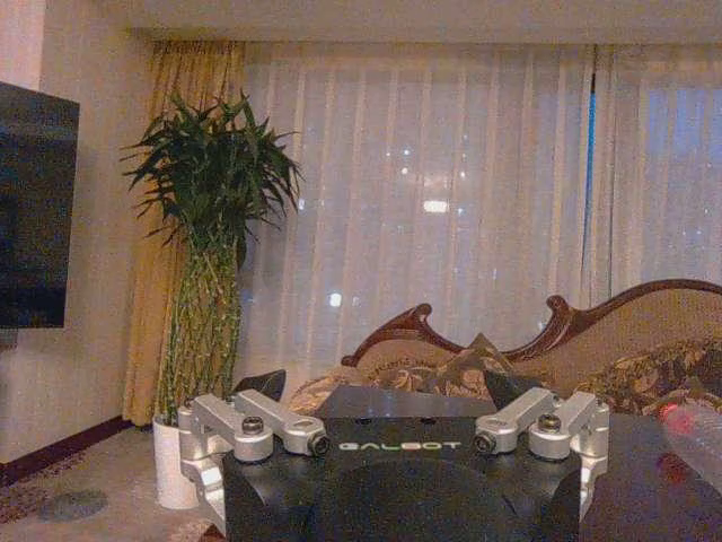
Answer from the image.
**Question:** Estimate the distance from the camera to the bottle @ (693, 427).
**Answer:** Roughly 0.47m.

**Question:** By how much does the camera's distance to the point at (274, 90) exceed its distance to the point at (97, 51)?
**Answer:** Roughly 0.45m.

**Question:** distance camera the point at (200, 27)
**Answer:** Roughly 2.46m.

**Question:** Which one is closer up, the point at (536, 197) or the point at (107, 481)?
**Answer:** The point at (107, 481).

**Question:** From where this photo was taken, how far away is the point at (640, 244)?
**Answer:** Roughly 2.45m.

